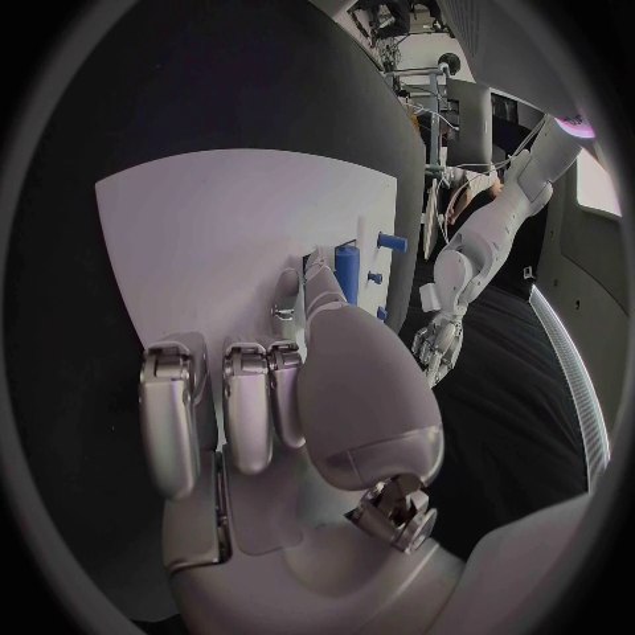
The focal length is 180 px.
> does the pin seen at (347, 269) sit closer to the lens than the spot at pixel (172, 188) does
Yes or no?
No
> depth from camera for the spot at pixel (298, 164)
It's roughly 12 centimeters from the lens.
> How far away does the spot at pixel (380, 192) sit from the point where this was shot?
23 centimeters, roughly.
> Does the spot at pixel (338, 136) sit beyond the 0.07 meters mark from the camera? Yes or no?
Yes
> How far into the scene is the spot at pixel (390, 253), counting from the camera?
32 centimeters from the camera.
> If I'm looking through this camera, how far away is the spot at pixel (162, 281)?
Roughly 7 centimeters from the viewpoint.
